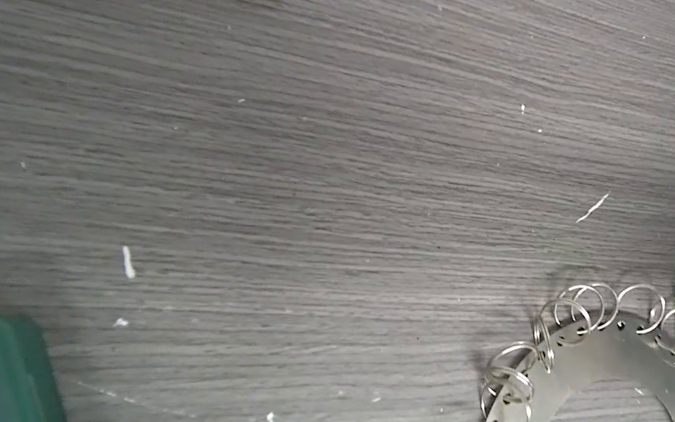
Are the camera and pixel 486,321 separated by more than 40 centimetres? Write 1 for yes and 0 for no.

0

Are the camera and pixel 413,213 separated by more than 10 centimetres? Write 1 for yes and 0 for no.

1

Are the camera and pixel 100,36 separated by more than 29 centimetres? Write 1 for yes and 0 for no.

0

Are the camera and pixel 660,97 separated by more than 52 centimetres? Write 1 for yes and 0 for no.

0

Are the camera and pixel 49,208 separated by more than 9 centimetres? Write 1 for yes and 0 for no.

1

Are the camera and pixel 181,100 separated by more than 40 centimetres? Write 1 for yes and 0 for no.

0

